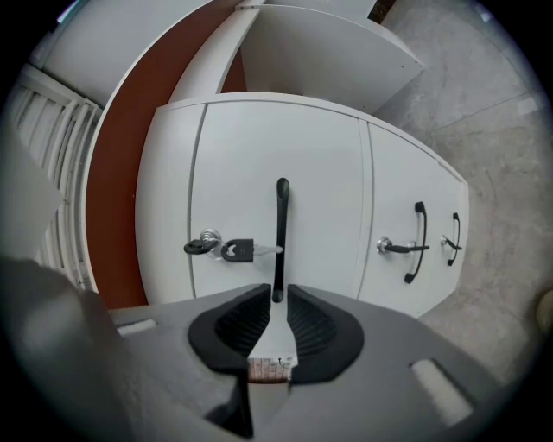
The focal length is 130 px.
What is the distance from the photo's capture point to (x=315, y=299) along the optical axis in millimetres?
74

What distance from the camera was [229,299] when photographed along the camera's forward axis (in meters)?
0.073

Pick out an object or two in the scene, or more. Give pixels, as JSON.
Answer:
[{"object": "lock", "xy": [209, 235]}, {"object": "long black handle", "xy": [282, 232]}]

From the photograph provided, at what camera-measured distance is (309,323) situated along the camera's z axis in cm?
7.0

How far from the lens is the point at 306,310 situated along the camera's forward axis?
75 mm

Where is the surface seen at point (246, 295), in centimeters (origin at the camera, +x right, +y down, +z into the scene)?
(-2.1, 5.3, 8.2)

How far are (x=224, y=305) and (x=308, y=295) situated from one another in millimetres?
55

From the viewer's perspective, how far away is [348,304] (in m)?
0.065

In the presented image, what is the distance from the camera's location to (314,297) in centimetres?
7.9

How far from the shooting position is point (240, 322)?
0.068 m

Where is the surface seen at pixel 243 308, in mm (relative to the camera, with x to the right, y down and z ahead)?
(-21, 56, 71)

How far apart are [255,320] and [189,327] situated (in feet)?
0.172

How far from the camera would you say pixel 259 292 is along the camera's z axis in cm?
9.1

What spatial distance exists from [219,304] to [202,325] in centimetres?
2.0
